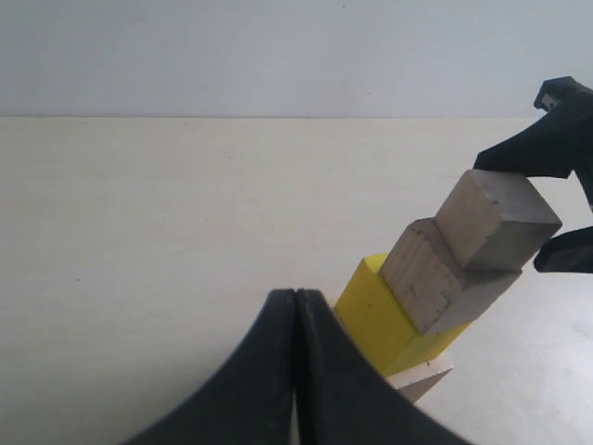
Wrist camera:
[request] what depth is point (467, 416) at
I need it in cm. Format: JSON
[reply] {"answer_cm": 39.7}
[request] Next, the distance between point (467, 416) and point (129, 193). I need it in cm. Format: JSON
[reply] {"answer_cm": 38.5}
[request] Find the depth of point (44, 152). I need it in cm. Format: JSON
[reply] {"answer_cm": 49.0}
[request] quick q: point (129, 193) under 70 cm from the cam? Format: JSON
[reply] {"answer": true}
